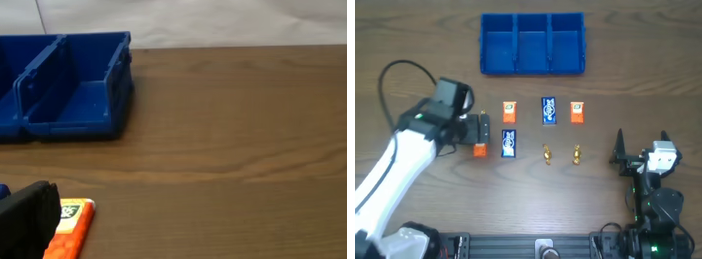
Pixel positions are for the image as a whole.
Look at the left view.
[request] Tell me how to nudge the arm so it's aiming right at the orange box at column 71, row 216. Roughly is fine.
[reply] Aiming the tool tip at the orange box at column 71, row 216 without moving forward requires 12 centimetres to the left and 15 centimetres down.
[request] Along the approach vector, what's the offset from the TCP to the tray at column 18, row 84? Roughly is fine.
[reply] The along-axis distance from the fingertips to the tray at column 18, row 84 works out to 22 centimetres.
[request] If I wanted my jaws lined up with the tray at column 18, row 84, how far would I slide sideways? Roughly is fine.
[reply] The off-center distance of the tray at column 18, row 84 from the gripper centerline is 21 centimetres to the left.
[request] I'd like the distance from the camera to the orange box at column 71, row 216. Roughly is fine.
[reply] The depth of the orange box at column 71, row 216 is 27 centimetres.
